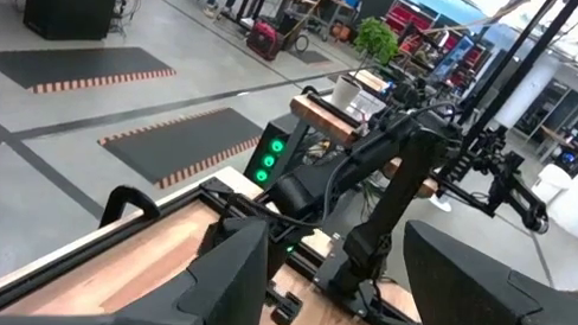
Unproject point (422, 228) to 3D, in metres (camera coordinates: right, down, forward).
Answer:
(0.034, 0.017, 0.096)

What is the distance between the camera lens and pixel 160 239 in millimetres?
716

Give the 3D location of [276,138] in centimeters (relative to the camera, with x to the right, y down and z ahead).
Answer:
(-7.6, -15.4, 247.4)

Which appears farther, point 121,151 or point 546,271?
point 546,271

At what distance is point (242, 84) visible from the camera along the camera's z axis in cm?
446.7

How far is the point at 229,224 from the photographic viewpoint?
48.6 cm

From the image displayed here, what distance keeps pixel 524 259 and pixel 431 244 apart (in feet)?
14.965

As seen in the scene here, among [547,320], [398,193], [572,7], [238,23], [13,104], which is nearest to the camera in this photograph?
[547,320]

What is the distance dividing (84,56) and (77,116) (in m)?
1.053

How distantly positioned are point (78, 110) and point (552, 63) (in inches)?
224.65

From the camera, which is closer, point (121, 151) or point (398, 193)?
point (398, 193)

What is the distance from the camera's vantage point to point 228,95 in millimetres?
4080

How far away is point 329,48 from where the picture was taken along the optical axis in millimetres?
6080

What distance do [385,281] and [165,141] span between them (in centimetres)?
222.8

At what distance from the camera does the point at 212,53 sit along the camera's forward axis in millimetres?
4968

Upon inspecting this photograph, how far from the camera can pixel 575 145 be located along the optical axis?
5.138 m

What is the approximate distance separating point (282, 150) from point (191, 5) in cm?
464.6

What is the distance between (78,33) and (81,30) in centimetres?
3.8

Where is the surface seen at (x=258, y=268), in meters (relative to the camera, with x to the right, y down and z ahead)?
(-0.007, 0.024, 0.088)

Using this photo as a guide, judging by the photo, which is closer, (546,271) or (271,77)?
(546,271)

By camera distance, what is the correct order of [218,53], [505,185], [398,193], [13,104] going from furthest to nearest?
[218,53], [13,104], [505,185], [398,193]

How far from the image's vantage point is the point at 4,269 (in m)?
1.493

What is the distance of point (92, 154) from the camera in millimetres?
2314
